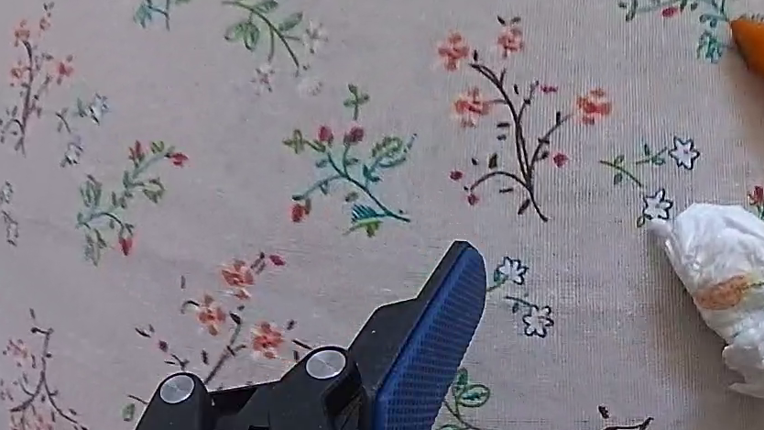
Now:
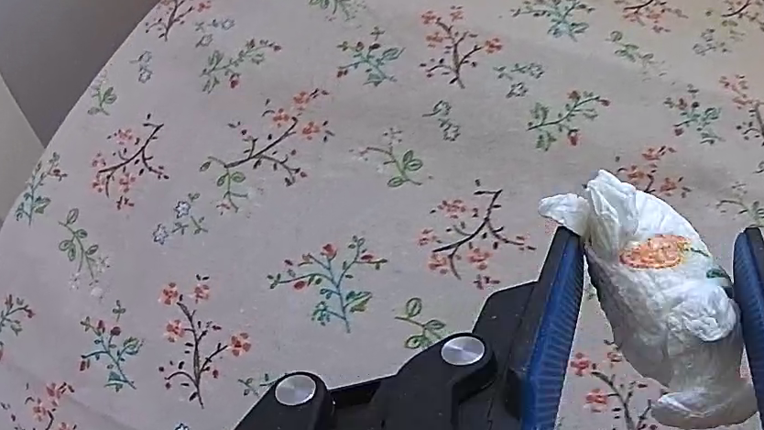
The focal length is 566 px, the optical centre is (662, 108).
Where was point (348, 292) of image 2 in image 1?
out of view
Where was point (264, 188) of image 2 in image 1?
out of view
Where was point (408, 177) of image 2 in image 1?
out of view
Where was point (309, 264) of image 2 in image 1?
out of view
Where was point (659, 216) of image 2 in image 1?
moved
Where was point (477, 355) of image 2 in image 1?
on the gripper
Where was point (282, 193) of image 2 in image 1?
out of view
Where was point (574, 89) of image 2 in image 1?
out of view
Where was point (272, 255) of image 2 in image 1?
out of view
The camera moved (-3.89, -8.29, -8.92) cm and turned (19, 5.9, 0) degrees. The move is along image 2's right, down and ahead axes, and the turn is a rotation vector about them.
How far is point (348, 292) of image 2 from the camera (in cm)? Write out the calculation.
In image 1: out of view, so can't triangulate
Depth by eye ≈ 21.6 cm
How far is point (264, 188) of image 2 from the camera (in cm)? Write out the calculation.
In image 1: out of view, so can't triangulate
Depth by eye ≈ 22.5 cm
